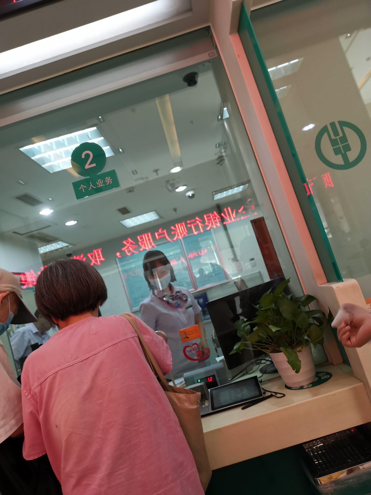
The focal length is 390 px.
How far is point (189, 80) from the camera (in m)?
2.48
